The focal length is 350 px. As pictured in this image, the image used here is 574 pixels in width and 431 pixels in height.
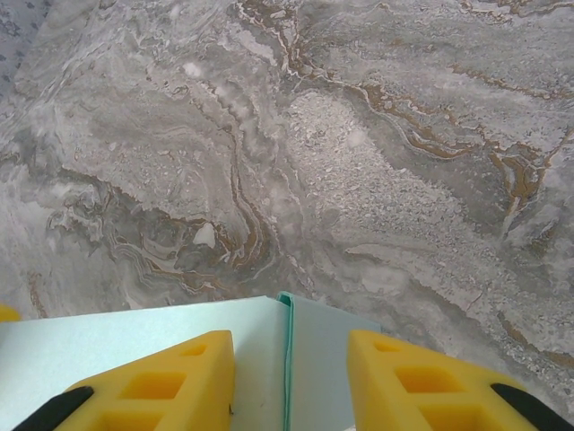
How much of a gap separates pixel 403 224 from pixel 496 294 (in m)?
0.056

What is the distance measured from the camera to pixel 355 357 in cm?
8.4

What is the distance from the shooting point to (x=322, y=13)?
281 millimetres

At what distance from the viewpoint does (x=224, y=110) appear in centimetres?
29.7

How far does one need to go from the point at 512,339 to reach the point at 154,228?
252 mm

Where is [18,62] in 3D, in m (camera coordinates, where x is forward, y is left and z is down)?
(0.621, 0.483, -0.274)

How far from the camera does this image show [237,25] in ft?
1.082

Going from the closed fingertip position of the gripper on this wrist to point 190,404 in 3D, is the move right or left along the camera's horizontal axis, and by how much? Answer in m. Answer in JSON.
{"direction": "left", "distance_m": 0.018}

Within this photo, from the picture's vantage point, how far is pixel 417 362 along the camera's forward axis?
0.238 ft

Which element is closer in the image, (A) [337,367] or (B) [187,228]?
(A) [337,367]

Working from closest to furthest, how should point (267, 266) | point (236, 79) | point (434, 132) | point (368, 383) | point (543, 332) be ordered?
point (368, 383) → point (543, 332) → point (434, 132) → point (267, 266) → point (236, 79)

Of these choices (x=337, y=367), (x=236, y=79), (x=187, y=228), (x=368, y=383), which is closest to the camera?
(x=368, y=383)

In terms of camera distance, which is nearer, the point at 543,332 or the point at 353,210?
the point at 543,332

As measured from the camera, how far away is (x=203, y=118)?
30.7cm

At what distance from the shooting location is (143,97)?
36.4 cm

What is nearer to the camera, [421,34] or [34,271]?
[421,34]

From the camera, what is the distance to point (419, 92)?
0.709 ft

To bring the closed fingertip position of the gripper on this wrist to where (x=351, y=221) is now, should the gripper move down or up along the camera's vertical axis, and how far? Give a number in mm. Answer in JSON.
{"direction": "up", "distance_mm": 32}

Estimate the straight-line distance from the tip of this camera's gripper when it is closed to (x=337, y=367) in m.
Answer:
0.021

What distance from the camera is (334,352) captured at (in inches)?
4.18

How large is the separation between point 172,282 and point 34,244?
215mm

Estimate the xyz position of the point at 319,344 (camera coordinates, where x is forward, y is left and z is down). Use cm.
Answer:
(10.2, -0.9, 3.8)

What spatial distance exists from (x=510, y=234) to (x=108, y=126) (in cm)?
38.5

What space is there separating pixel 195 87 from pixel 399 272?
0.253 meters

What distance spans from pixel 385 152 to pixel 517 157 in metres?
0.069

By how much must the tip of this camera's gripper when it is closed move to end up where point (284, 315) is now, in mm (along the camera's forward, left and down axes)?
(4, 2, -8)

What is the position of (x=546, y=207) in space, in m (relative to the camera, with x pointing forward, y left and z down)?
(0.164, -0.122, -0.004)
